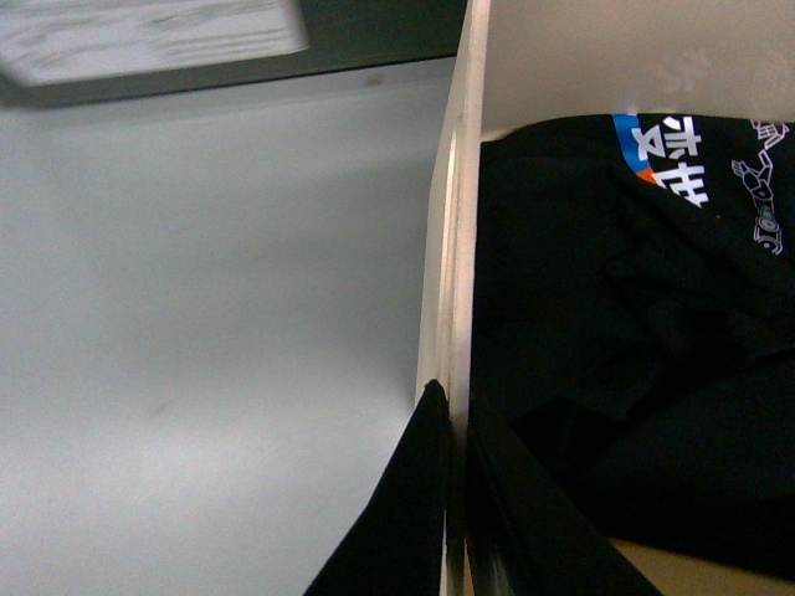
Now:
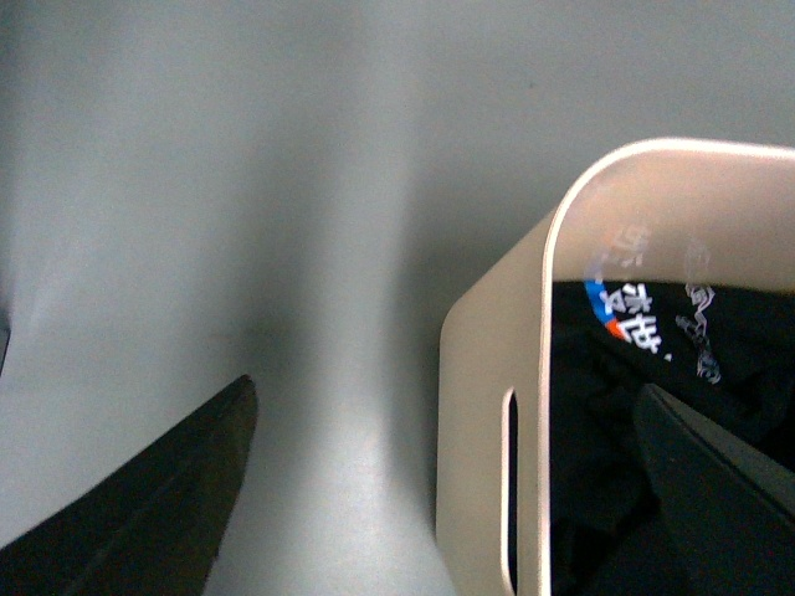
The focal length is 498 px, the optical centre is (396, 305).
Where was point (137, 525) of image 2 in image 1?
on the gripper
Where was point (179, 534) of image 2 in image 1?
on the gripper
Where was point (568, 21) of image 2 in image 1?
out of view
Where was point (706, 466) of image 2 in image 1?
on the gripper
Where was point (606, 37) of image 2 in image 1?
out of view
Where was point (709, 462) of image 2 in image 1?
on the gripper
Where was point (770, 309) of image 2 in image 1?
out of view
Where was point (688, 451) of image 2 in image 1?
on the gripper
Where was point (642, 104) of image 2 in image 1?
out of view
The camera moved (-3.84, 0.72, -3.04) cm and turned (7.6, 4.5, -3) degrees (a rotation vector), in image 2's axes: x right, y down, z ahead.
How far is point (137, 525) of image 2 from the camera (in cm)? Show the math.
Match in image 1: it moves with the camera, so can't triangulate
Depth by eye ≈ 6.2 cm
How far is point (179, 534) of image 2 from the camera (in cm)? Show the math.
Match in image 1: it moves with the camera, so can't triangulate
Depth by eye ≈ 7.0 cm
